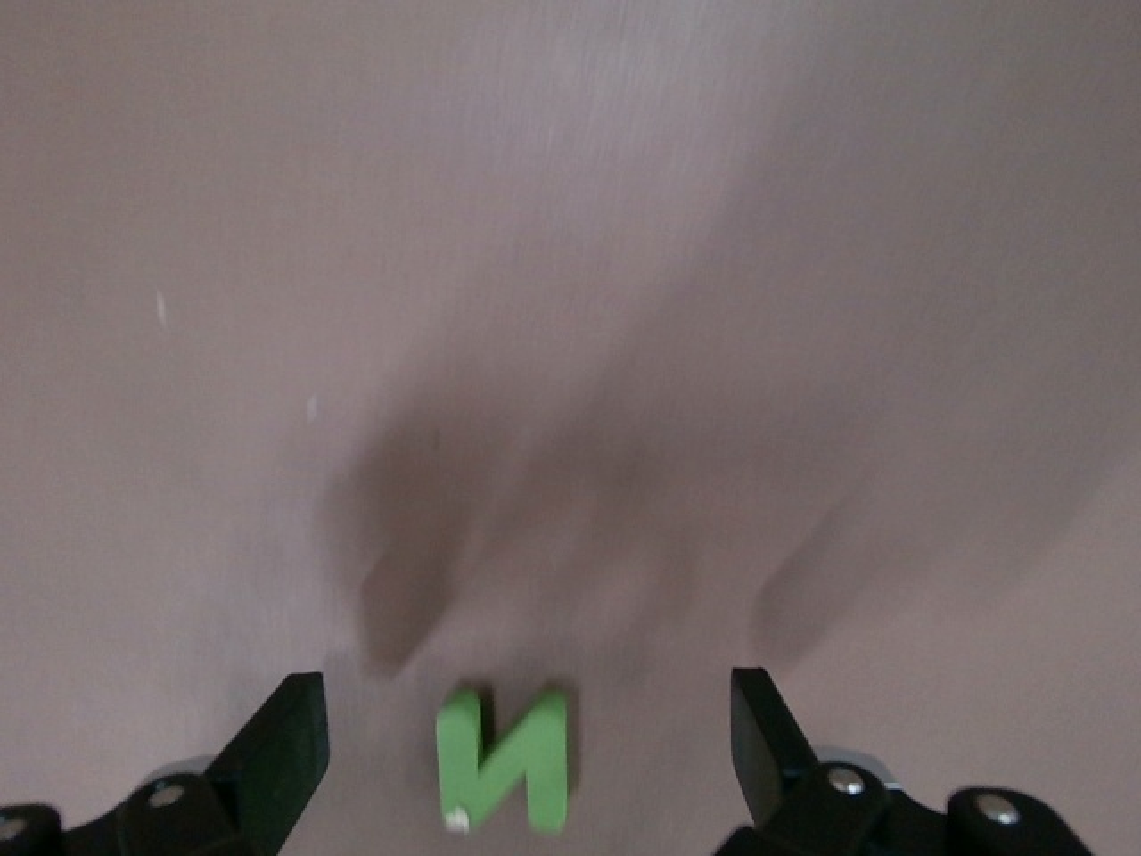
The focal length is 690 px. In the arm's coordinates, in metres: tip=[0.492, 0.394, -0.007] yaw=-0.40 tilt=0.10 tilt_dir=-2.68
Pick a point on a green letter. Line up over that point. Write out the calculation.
Green letter: pixel (476, 776)
Where the gripper would land: (529, 682)
Offset right in the image ≈ -0.012 m
Offset up in the image ≈ -0.019 m
Image right, in the arm's axes = (cos(yaw), sin(yaw)) = (cos(-0.40), sin(-0.40)) = (0.921, -0.389)
Image up, in the arm's axes = (-sin(yaw), cos(yaw)) = (0.389, 0.921)
Move = offset right × image right + offset up × image up = -0.012 × (0.921, -0.389) + (-0.019) × (0.389, 0.921) = (-0.018, -0.013) m
Target = tip + move = (0.492, 0.394) + (-0.018, -0.013) = (0.474, 0.381) m
Distance to move = √((-0.018)² + (-0.013)²) = 0.022 m
Already lined up (within 0.02 m)? 0.022 ≥ 0.02, so no
